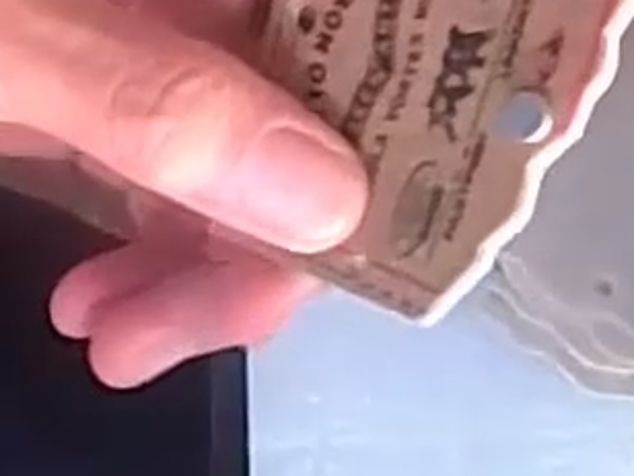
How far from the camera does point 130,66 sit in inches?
7.79

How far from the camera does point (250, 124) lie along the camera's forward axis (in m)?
0.203

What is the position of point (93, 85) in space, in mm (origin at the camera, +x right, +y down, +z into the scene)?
(-32, -22, 198)

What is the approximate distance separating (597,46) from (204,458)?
0.770 ft

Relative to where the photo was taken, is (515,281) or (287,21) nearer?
(287,21)

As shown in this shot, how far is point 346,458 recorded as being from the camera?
0.269 m

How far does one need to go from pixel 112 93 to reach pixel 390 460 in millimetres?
103

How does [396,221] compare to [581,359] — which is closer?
[396,221]

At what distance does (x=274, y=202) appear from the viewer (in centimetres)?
20.6

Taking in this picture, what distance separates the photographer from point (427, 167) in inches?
8.01

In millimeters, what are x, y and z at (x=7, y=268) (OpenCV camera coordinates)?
(-88, 9, 398)

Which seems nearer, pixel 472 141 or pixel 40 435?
pixel 472 141

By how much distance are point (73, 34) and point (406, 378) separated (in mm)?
104

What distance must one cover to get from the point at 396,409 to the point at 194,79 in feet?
0.310

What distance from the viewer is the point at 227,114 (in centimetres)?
20.2

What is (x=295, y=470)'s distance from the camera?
0.880 feet

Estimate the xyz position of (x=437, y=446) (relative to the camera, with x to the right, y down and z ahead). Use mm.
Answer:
(23, 39, 270)

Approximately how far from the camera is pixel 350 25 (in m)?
0.211

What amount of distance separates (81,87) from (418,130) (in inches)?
1.93

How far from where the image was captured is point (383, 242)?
0.206 m

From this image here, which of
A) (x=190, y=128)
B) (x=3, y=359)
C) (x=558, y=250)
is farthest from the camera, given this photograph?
(x=3, y=359)

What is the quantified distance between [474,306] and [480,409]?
19 mm

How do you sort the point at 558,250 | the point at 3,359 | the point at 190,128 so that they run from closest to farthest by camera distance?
the point at 190,128 → the point at 558,250 → the point at 3,359
